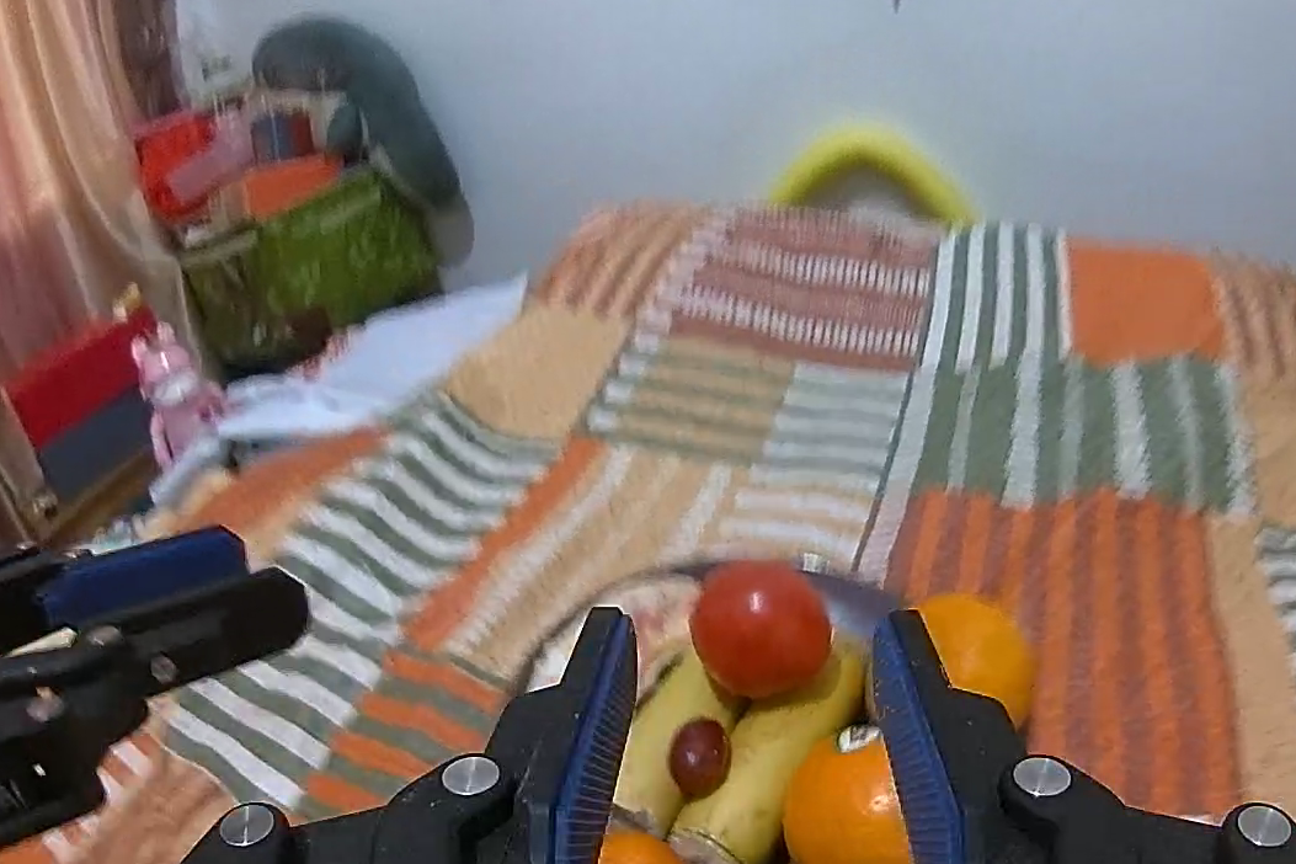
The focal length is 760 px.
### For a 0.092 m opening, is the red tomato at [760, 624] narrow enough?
yes

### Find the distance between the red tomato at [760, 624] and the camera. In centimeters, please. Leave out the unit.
24.7

